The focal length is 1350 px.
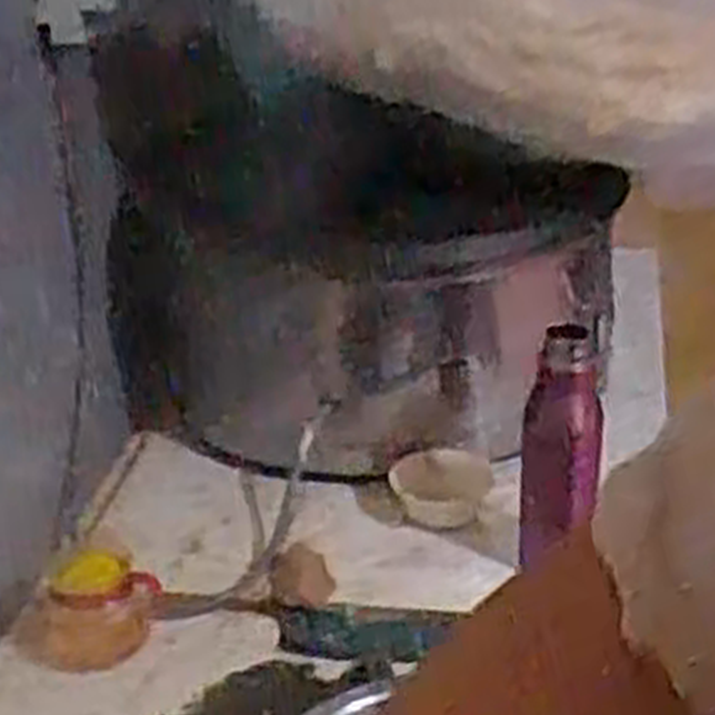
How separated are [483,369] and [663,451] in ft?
3.48

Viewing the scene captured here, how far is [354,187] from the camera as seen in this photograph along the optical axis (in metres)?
1.29

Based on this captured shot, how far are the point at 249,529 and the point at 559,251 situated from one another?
1.425ft

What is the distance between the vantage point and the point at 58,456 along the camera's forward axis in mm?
1330

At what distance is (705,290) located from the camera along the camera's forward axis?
4.949 ft

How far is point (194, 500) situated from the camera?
58.11 inches

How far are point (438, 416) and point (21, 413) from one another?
1.490 ft

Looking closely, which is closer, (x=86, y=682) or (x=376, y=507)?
(x=86, y=682)

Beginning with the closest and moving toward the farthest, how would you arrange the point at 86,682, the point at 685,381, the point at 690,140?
the point at 86,682 → the point at 690,140 → the point at 685,381

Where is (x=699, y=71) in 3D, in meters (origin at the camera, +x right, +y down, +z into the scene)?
(0.330, -0.276, 1.298)

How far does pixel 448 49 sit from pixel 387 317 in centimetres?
28.9

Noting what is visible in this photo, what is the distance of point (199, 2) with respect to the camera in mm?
1287

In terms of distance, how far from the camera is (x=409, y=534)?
4.458ft

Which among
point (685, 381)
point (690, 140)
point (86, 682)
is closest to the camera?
point (86, 682)

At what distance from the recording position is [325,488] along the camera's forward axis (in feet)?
4.78

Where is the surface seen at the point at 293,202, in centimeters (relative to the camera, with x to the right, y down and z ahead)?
(-6.0, -14.6, 130.0)

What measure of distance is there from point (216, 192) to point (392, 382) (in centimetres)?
29.5

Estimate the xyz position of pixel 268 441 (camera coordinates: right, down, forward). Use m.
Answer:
(-0.095, 0.091, 1.455)

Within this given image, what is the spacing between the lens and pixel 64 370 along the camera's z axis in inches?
51.79

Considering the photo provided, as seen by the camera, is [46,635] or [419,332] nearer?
[46,635]

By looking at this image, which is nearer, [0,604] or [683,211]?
[0,604]

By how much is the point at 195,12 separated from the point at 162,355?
1.100 ft

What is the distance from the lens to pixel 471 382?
4.797 feet
